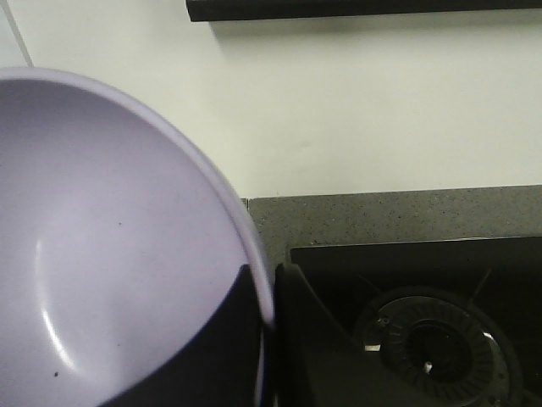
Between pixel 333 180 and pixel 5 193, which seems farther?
pixel 333 180

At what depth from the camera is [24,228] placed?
0.156 metres

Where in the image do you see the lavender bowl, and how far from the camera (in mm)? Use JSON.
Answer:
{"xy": [111, 246], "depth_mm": 157}

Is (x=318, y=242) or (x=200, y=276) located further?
(x=318, y=242)

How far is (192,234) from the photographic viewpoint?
14.6cm

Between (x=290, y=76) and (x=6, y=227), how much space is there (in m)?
0.420

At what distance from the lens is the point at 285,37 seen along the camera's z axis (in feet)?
1.608

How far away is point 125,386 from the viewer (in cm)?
15.0

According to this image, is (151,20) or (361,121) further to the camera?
(361,121)

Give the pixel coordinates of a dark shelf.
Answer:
(364,9)

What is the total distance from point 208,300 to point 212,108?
435mm

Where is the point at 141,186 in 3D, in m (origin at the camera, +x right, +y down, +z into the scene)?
(-0.046, -0.002, 0.148)

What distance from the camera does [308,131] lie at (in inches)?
23.01

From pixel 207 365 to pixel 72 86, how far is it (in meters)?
0.091

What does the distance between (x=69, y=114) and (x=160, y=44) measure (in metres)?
0.390

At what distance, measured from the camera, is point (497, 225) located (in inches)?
23.51

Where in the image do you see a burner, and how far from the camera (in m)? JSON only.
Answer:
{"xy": [432, 343], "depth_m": 0.447}

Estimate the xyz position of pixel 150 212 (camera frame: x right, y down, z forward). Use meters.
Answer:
(-0.044, 0.007, 0.150)

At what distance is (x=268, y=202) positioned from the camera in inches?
25.36

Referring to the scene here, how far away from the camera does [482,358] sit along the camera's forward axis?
431mm
